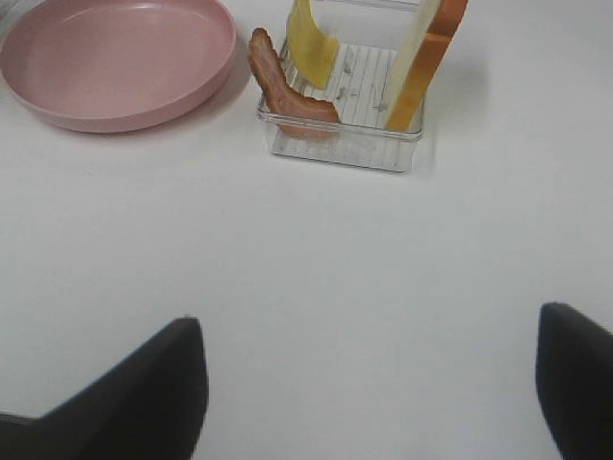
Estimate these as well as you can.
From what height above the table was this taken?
0.348m

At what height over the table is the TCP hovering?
0.235m

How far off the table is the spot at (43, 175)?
0.000m

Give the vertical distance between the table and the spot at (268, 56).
0.070m

